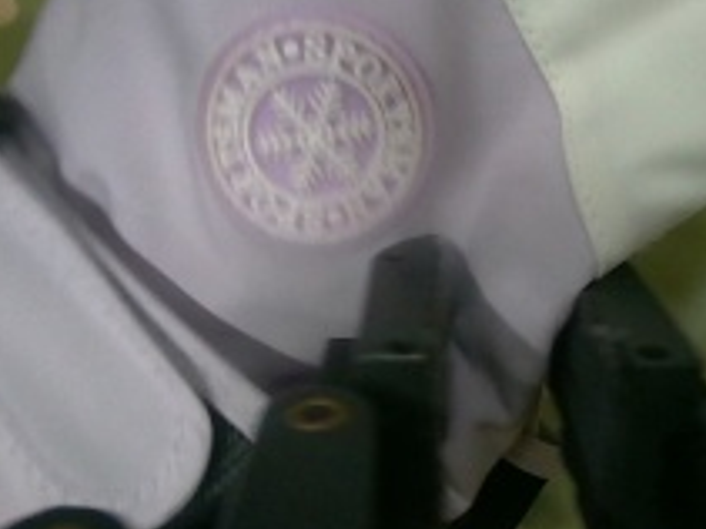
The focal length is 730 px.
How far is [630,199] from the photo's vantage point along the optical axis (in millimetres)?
87

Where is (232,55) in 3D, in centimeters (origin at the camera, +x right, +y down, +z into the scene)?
(-1.4, -2.5, 9.0)

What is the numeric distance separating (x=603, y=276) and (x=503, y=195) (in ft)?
0.058

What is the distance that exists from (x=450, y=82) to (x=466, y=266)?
24 mm

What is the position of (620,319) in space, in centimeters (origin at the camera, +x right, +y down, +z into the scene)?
(3.1, 0.6, 8.3)

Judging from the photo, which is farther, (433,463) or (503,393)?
(503,393)

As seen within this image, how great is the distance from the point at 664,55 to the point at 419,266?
3.9 cm

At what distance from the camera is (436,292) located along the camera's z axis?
3.49 inches

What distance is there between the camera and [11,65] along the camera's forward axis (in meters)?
0.197

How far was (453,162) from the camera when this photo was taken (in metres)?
0.091

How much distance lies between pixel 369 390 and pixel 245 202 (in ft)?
0.099

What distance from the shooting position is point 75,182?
9.7cm

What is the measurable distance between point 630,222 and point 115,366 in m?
0.065

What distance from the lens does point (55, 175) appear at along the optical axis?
0.323 feet

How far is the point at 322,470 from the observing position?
6.4 cm

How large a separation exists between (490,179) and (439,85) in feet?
0.043

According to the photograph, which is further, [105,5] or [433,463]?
[105,5]

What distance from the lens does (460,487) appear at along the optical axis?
0.314 ft

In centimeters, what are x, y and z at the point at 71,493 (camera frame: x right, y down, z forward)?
(-3.2, 2.6, 8.6)

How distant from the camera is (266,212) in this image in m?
0.092
